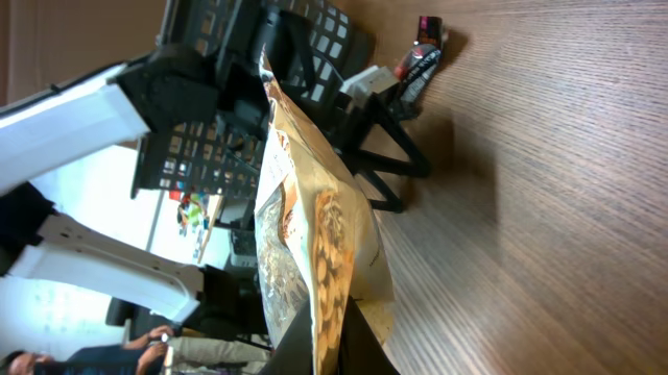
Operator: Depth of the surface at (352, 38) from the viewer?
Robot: Maybe 521 millimetres.
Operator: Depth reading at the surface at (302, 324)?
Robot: It's 72 millimetres away.
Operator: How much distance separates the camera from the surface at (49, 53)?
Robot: 727 millimetres or so.
